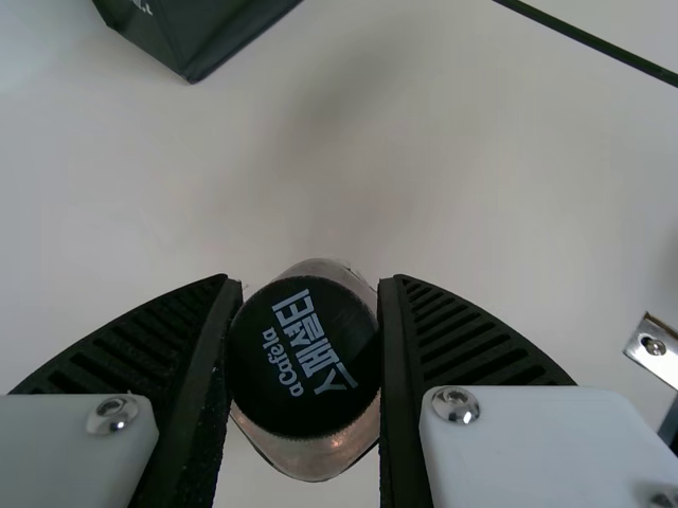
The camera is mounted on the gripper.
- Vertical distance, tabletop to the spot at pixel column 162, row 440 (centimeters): 22.2
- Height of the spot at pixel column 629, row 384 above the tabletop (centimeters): 0.0
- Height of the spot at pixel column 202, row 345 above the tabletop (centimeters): 20.4
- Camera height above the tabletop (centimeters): 29.8
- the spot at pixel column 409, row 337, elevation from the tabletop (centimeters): 20.2
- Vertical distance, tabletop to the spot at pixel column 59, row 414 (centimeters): 22.7
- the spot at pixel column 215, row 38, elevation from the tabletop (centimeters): 2.0
